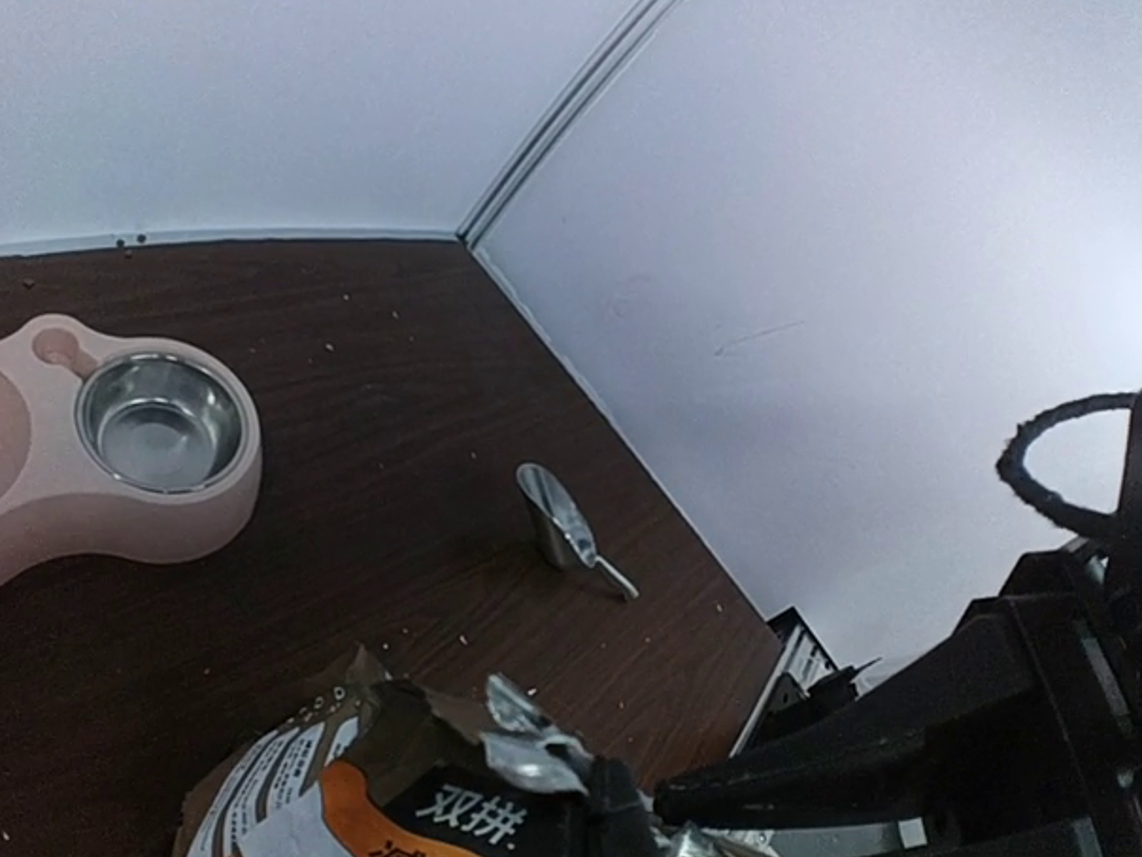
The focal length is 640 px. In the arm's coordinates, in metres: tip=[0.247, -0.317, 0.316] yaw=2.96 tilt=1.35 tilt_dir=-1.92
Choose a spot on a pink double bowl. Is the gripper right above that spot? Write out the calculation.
Pink double bowl: pixel (112, 446)
Where the gripper would land: below the picture
Offset right in the picture ≈ -0.180 m
Offset up in the picture ≈ 0.222 m
Picture right, in the arm's axes = (cos(yaw), sin(yaw)) = (cos(2.96), sin(2.96)) = (-0.984, 0.181)
Picture up, in the arm's axes = (-sin(yaw), cos(yaw)) = (-0.181, -0.984)
Move = offset right × picture right + offset up × picture up = -0.180 × (-0.984, 0.181) + 0.222 × (-0.181, -0.984) = (0.137, -0.251) m
Target = tip + move = (0.247, -0.317) + (0.137, -0.251) = (0.384, -0.568) m
Length of the move = √(0.137² + (-0.251)²) = 0.286 m
Lined up (within 0.02 m)? 0.286 ≥ 0.02, so no
